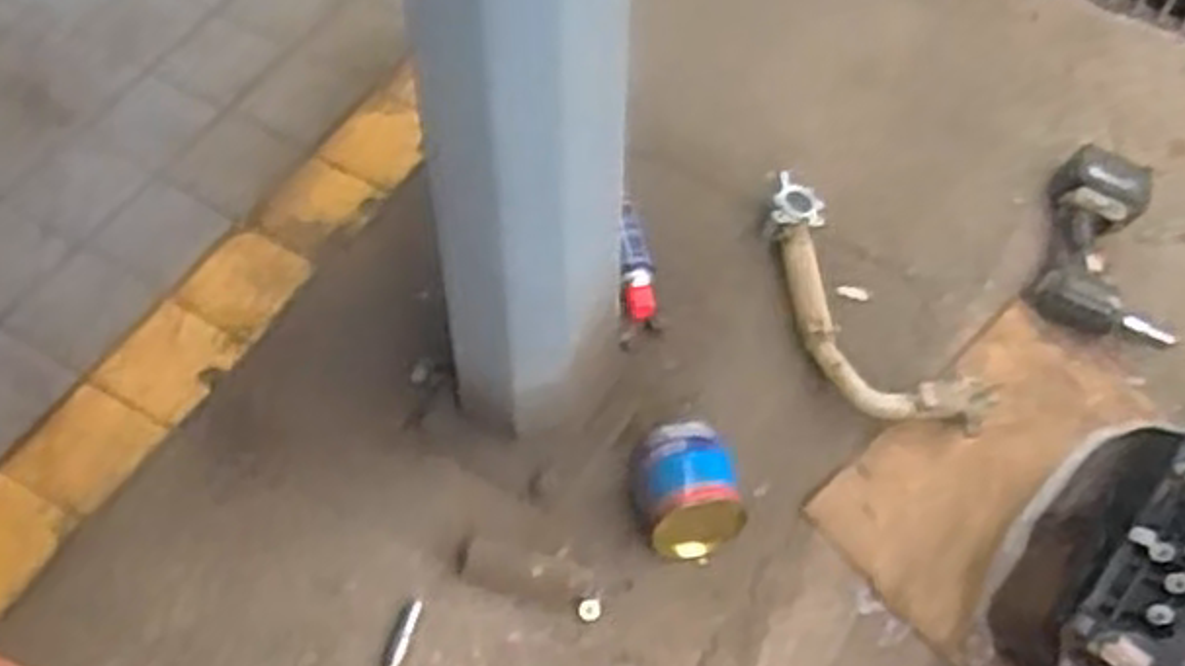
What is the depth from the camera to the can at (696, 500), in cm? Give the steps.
Edge pixels: (689, 421), (689, 563)
True size across the line of sight: about 16.8 cm
Apparent size = 563 - 421 = 142 px
Focal length: about 1350 px
Distance = focal length * true size / apparent size = 1350 * 16.8 / 142 = 159.7 cm
